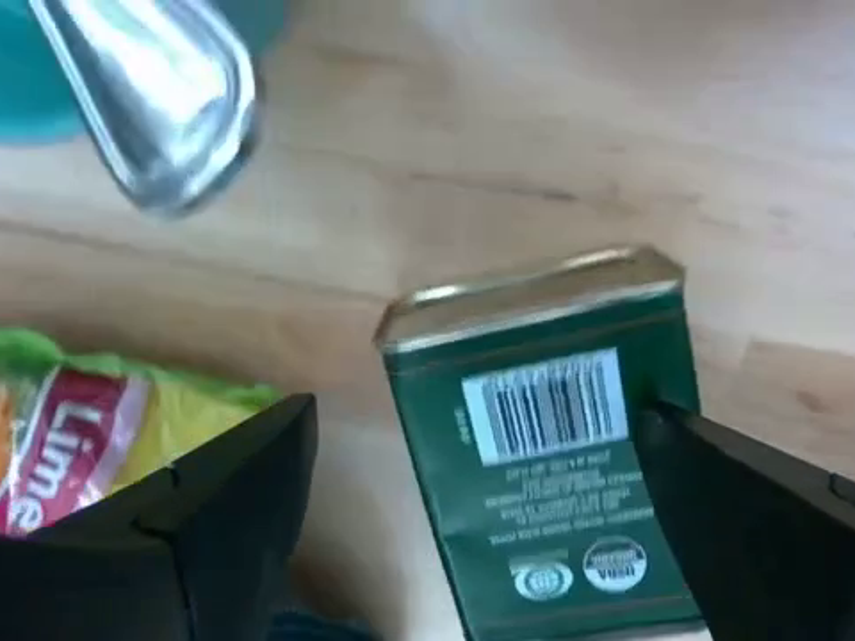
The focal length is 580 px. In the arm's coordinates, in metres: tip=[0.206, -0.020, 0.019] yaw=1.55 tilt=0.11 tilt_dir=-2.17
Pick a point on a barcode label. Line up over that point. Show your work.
Barcode label: at (560, 446)
Where the gripper would land: (481, 412)
Error right in the picture ~ 0.015 m
Error up in the picture ~ -0.007 m
Picture right, in the arm's axes = (cos(yaw), sin(yaw)) = (cos(1.55), sin(1.55)) = (0.021, 1.000)
Picture up, in the arm's axes = (-sin(yaw), cos(yaw)) = (-1.000, 0.021)
Move = error right * picture right + error up * picture up = 0.015 * (0.021, 1.000) + (-0.007) * (-1.000, 0.021) = (0.007, 0.015) m
New position = tip + move = (0.206, -0.020) + (0.007, 0.015) = (0.213, -0.005) m
Distance to move = sqrt(0.007**2 + 0.015**2) = 0.017 m
Already lined up (within 0.02 m)? 0.017 < 0.02, so yes
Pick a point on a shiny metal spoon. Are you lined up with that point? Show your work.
Shiny metal spoon: at (161, 88)
Where the gripper would land: (481, 412)
Error right in the picture ~ -0.035 m
Error up in the picture ~ 0.056 m
Picture right, in the arm's axes = (cos(yaw), sin(yaw)) = (cos(1.55), sin(1.55)) = (0.021, 1.000)
Picture up, in the arm's axes = (-sin(yaw), cos(yaw)) = (-1.000, 0.021)
Move = error right * picture right + error up * picture up = -0.035 * (0.021, 1.000) + 0.056 * (-1.000, 0.021) = (-0.057, -0.034) m
New position = tip + move = (0.206, -0.020) + (-0.057, -0.034) = (0.149, -0.054) m
Distance to move = sqrt((-0.057)**2 + (-0.034)**2) = 0.066 m
Lined up (within 0.02 m)? 0.066 >= 0.02, so no
